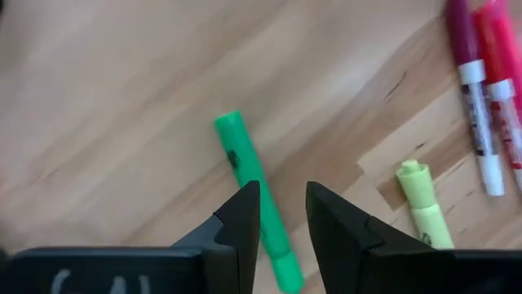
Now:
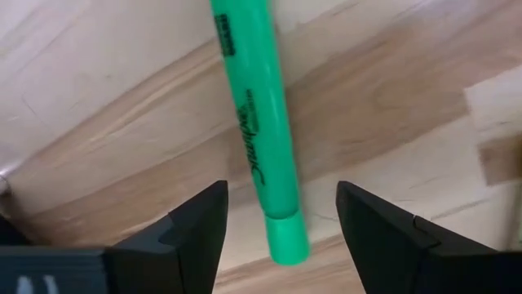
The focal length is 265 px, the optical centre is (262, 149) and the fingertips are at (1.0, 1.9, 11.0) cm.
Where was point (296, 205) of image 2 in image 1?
[288, 247]
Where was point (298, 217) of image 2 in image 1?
[290, 256]
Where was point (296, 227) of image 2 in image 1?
[292, 264]
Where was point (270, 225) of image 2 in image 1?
[274, 265]
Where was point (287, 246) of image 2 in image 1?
[288, 278]
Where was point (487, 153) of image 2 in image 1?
[383, 191]
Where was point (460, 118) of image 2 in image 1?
[361, 176]
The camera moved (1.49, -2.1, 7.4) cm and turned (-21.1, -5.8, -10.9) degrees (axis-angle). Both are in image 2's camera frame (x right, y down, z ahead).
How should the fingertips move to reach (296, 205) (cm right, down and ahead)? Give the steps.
In image 1: (288, 247)
Lens distortion: small
With the camera's turn undone = (288, 247) rotated by (21.1, 5.8, 10.9) degrees = (304, 152)
Parallax in y = 152 - 205 = -53 px
Pixels from centre = 152 - 149 = 3 px
Depth = (focal length × move down - pixels from centre × move ahead) / parallax = (265 × (-2.1) - 3 × 7.4) / (-53) = (-556.5 - 22.2) / (-53) = -578.7 / (-53) = 10.9 cm
Right of the camera = (x - centre x) × depth / focal length = (296 - 262) × 10.9 / 265 = 1.4 cm
Down from the camera = (y - centre y) × depth / focal length = (205 - 149) × 10.9 / 265 = 2.3 cm
From the fingertips = (right, down, depth) - fingertips = (1.4, 2.3, 10.9) - (1.0, 1.9, 11.0) = (0.4, 0.4, -0.1) cm
Is that point where the fingertips would close? yes
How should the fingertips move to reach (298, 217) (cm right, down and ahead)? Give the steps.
In image 1: (290, 256)
Lens distortion: small
With the camera's turn undone = (290, 256) rotated by (21.1, 5.8, 10.9) degrees = (304, 160)
Parallax in y = 160 - 217 = -57 px
Pixels from centre = 160 - 149 = 11 px
Depth = (focal length × move down - pixels from centre × move ahead) / parallax = (265 × (-2.1) - 11 × 7.4) / (-57) = (-556.5 - 81.4) / (-57) = -637.9 / (-57) = 11.2 cm
Right of the camera = (x - centre x) × depth / focal length = (298 - 262) × 11.2 / 265 = 1.5 cm
Down from the camera = (y - centre y) × depth / focal length = (217 - 149) × 11.2 / 265 = 2.9 cm
From the fingertips = (right, down, depth) - fingertips = (1.5, 2.9, 11.2) - (1.0, 1.9, 11.0) = (0.5, 1.0, 0.2) cm
Is that point where the fingertips would close? maybe
